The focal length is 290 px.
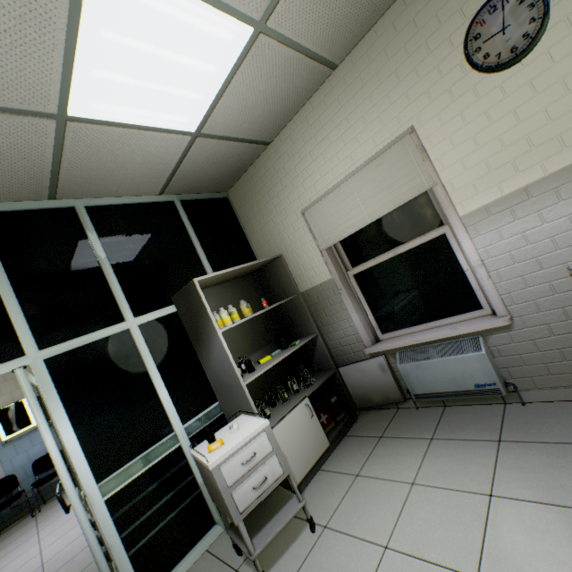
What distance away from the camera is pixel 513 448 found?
198 cm

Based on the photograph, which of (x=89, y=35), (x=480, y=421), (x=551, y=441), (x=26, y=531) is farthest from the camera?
(x=26, y=531)

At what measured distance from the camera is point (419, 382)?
2.77 meters

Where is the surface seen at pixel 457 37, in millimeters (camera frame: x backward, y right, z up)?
(-2020, 1209, 1751)

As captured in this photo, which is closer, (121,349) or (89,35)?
(89,35)

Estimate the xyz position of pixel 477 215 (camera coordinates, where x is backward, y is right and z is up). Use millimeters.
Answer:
(-2223, 1490, 545)

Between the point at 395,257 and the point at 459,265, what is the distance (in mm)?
563

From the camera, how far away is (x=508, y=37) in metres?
1.82

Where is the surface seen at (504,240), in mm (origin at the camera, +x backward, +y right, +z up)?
(-2158, 1649, 341)

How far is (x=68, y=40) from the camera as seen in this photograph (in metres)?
1.49

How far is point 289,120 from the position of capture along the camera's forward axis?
3.00m

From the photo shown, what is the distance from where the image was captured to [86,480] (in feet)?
6.82

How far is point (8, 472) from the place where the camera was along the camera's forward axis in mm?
5648

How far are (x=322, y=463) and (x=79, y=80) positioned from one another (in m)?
3.50

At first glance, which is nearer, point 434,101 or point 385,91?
point 434,101

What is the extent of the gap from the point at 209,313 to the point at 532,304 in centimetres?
256

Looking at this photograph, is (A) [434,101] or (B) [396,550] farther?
(A) [434,101]

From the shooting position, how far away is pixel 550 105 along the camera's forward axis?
182cm

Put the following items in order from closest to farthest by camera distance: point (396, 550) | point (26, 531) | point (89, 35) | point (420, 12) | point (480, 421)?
point (89, 35) → point (396, 550) → point (420, 12) → point (480, 421) → point (26, 531)

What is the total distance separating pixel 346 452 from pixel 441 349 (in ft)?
4.45

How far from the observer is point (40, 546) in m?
3.92

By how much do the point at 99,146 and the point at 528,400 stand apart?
13.0 ft

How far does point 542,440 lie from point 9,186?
425cm
